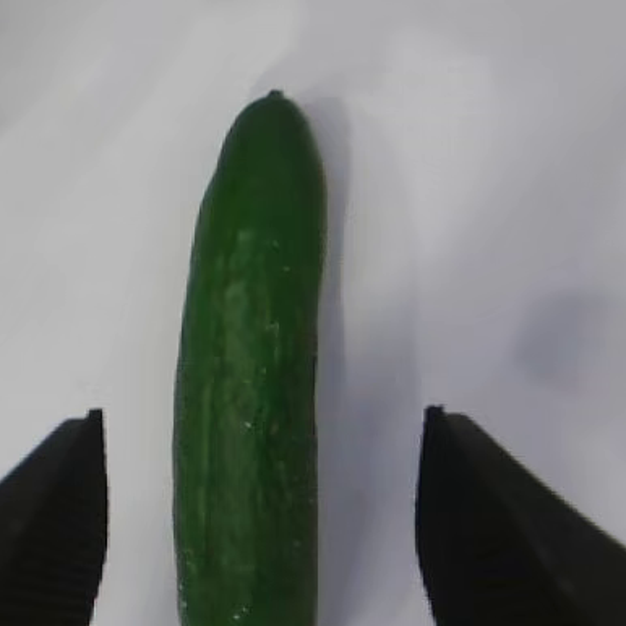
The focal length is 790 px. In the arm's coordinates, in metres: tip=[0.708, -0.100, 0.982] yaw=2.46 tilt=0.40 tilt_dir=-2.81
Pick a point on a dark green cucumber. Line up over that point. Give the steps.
Dark green cucumber: at (245, 372)
Spot straight below the gripper: (153, 338)
Error right in the picture ≈ 0.020 m
Error up in the picture ≈ -0.003 m
Picture right, in the arm's axes = (cos(yaw), sin(yaw)) = (cos(2.46), sin(2.46)) = (-0.777, 0.630)
Picture up, in the arm's axes = (-sin(yaw), cos(yaw)) = (-0.630, -0.777)
Move = error right × picture right + error up × picture up = 0.020 × (-0.777, 0.630) + (-0.003) × (-0.630, -0.777) = (-0.014, 0.015) m
Goal = tip + move = (0.708, -0.100) + (-0.014, 0.015) = (0.694, -0.085) m
Distance to move = √((-0.014)² + 0.015²) = 0.021 m
Lined up already (within 0.02 m)? 0.021 ≥ 0.02, so no
